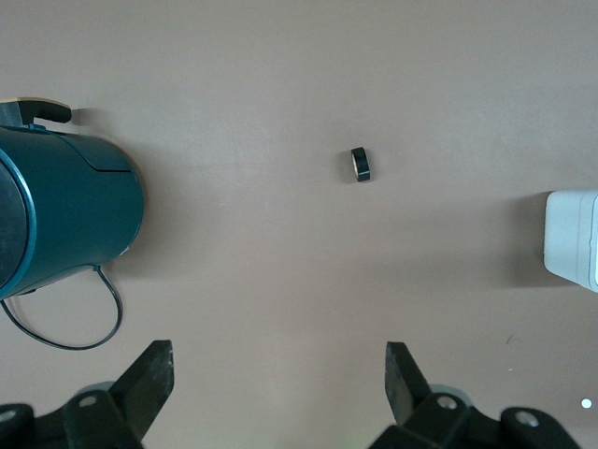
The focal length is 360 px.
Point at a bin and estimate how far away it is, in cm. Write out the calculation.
Pixel: (572, 238)
Edge pixels: (570, 191), (570, 281)
Size in pixels = 281 − 191 = 90 px
Real size ≈ 13.8 cm
Depth = focal length × real size / size in pixels = 360 × 13.8 / 90 = 55.2 cm
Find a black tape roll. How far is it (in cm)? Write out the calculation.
Pixel: (362, 164)
Edge pixels: (357, 147), (364, 180)
Size in pixels = √((364 − 357)² + (180 − 147)²) = 34 px
Real size ≈ 5.4 cm
Depth = focal length × real size / size in pixels = 360 × 5.4 / 34 = 57.2 cm
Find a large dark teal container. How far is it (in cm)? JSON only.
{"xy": [65, 220], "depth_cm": 43.6}
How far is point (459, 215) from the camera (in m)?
0.620
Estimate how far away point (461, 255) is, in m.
0.628
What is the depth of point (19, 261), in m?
0.394
